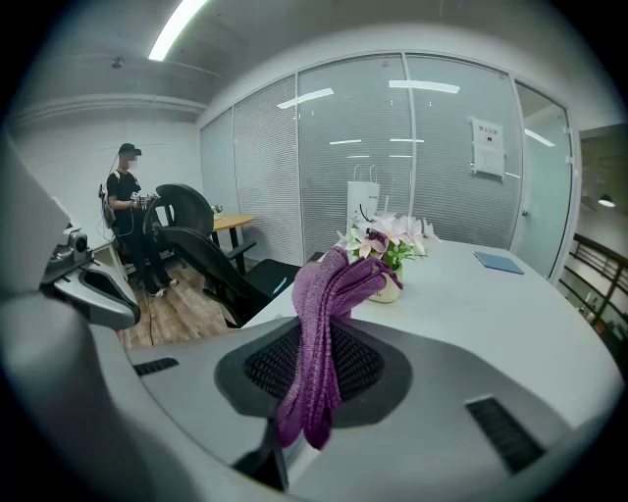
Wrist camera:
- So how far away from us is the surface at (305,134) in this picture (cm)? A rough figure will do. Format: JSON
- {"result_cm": 136}
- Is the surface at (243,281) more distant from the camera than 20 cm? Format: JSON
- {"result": true}
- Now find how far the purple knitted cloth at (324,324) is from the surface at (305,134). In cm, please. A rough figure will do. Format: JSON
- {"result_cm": 178}
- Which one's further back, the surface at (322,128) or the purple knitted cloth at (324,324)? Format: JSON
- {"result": "surface at (322,128)"}
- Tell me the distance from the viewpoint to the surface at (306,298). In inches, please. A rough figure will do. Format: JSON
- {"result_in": 4}
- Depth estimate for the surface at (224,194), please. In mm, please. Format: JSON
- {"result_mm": 2154}
